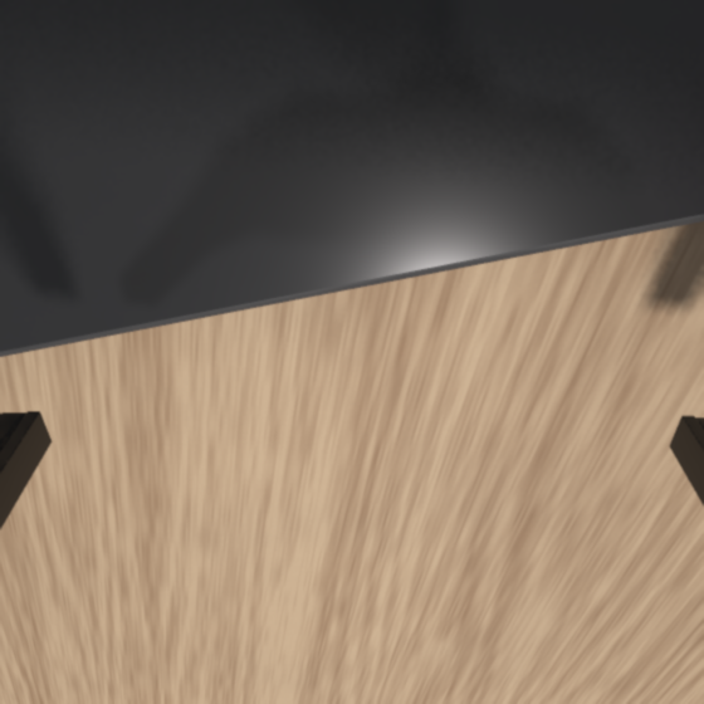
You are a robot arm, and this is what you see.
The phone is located 4.4cm from the end effector's fingertips.
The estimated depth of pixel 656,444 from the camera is 12.8cm.
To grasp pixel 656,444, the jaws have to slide right.
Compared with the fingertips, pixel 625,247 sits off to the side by 4.6cm right.
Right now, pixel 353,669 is 12.2cm from the gripper tips.
